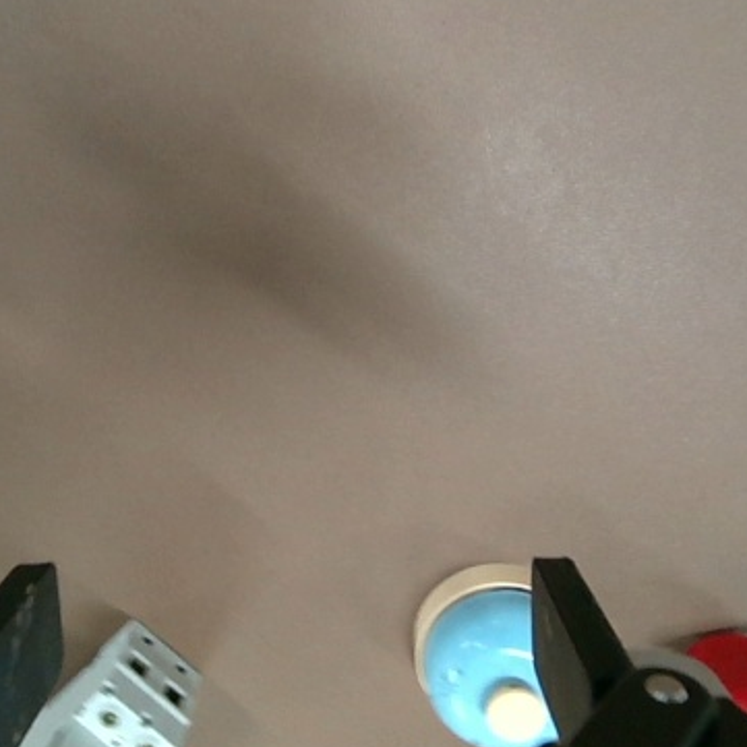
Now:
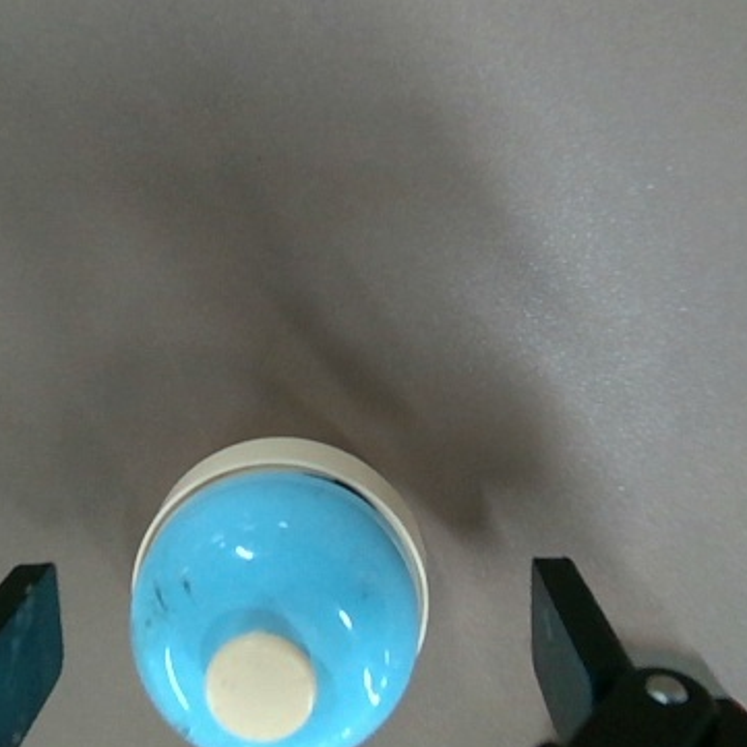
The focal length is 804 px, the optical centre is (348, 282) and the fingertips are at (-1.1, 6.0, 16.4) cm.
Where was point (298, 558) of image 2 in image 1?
[511, 641]
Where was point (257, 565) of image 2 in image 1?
[491, 651]
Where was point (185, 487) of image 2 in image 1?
[431, 611]
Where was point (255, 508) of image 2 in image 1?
[479, 619]
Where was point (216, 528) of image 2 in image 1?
[464, 637]
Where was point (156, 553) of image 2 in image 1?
[434, 656]
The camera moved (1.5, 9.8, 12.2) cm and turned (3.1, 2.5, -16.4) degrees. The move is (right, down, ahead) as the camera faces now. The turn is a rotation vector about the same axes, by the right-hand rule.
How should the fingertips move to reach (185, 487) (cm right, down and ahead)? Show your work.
In image 1: (431, 611)
Lens distortion: small
Corrected for the turn = (431, 611) rotated by (-3.1, -2.5, 16.4) degrees = (293, 667)
Parallax in y = 667 − 487 = 180 px
Pixels from centre = 667 − 282 = 385 px
Depth = (focal length × move down − pixels from centre × move ahead) ÷ parallax = (804 × 9.8 − 385 × 12.2) ÷ 180 = (7879.2 − 4697) ÷ 180 = 3182.2 ÷ 180 = 17.7 cm
Right of the camera = (x − centre x) × depth ÷ focal length = (185 − 348) × 17.7 ÷ 804 = -3.6 cm
Down from the camera = (y − centre y) × depth ÷ focal length = (487 − 282) × 17.7 ÷ 804 = 4.5 cm
From the fingertips = (right, down, depth) − fingertips = (-3.6, 4.5, 17.7) − (-1.1, 6.0, 16.4) = (-2.5, -1.5, 1.3) cm
Between the fingers? no
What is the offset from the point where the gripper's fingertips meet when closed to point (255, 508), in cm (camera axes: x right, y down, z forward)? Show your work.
In image 1: (479, 619)
Lens distortion: small
Corrected for the turn = (479, 619) rotated by (-3.1, -2.5, 16.4) degrees = (338, 689)
Parallax in y = 689 − 508 = 181 px
Pixels from centre = 689 − 282 = 407 px
Depth = (focal length × move down − pixels from centre × move ahead) ÷ parallax = (804 × 9.8 − 407 × 12.2) ÷ 181 = (7879.2 − 4965.4) ÷ 181 = 2913.8 ÷ 181 = 16.1 cm
Right of the camera = (x − centre x) × depth ÷ focal length = (255 − 348) × 16.1 ÷ 804 = -1.9 cm
Down from the camera = (y − centre y) × depth ÷ focal length = (508 − 282) × 16.1 ÷ 804 = 4.5 cm
From the fingertips = (right, down, depth) − fingertips = (-1.9, 4.5, 16.1) − (-1.1, 6.0, 16.4) = (-0.8, -1.5, -0.3) cm
Between the fingers? maybe
